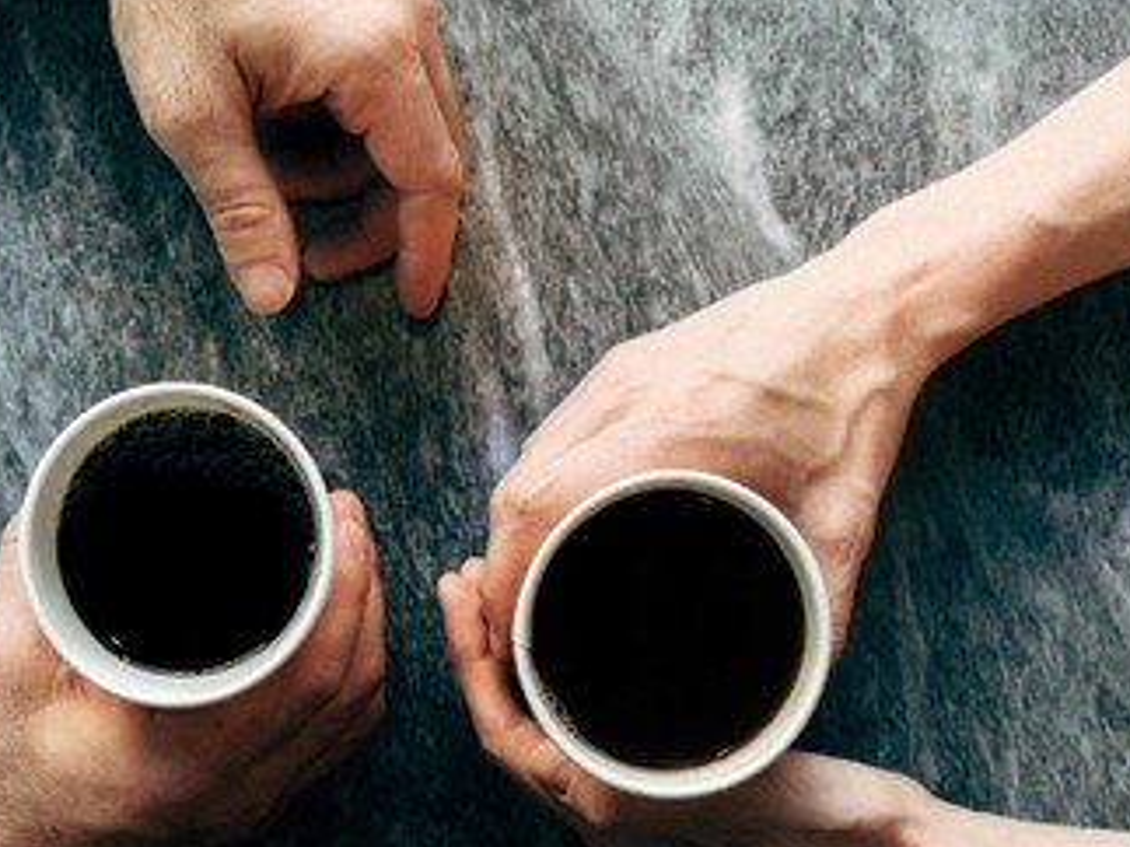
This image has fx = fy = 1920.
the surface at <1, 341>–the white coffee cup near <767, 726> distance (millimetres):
294
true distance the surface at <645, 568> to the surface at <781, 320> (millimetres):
128
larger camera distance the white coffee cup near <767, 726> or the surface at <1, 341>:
surface at <1, 341>
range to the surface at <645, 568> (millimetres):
577
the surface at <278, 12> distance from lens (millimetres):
634
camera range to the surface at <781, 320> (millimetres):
657
